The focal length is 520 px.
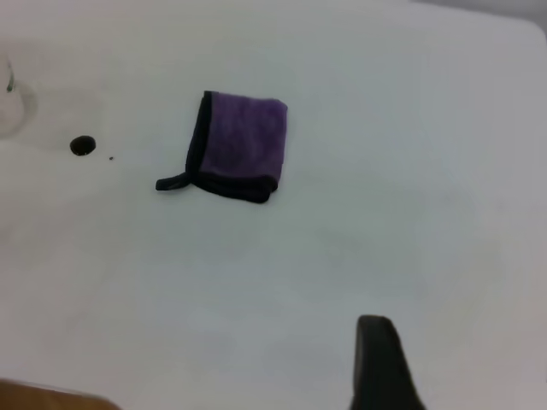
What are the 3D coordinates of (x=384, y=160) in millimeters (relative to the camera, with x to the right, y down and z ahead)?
(134, -57, 603)

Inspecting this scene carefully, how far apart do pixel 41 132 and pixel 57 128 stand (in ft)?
0.058

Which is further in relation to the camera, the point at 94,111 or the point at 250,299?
the point at 94,111

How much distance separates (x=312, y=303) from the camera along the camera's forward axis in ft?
1.685

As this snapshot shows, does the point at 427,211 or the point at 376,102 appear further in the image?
the point at 376,102

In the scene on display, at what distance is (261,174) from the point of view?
0.563 meters

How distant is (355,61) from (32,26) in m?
0.413

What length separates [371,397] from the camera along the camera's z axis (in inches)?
3.55

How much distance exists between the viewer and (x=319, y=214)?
56.2cm

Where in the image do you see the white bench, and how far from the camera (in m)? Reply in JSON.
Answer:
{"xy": [384, 171], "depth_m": 0.595}

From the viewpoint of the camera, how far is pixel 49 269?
1.676ft

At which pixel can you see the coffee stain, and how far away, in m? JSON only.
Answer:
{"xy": [82, 145], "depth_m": 0.581}

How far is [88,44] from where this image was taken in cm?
65.3

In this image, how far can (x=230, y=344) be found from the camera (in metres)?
0.489

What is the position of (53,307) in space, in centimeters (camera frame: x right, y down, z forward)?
(-20.2, 9.3, 49.3)

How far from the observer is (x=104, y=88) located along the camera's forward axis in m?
0.622

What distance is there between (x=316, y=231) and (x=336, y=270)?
0.047m

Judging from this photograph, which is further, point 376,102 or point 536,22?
point 536,22

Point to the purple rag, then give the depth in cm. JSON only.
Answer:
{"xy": [238, 145], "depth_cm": 58.1}

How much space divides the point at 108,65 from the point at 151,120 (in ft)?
0.328
